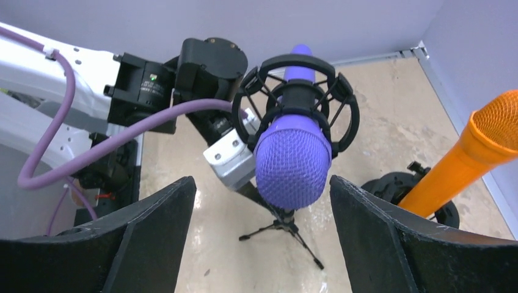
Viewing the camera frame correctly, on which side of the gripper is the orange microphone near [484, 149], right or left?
right
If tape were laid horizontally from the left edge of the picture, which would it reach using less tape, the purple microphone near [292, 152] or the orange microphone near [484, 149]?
the purple microphone
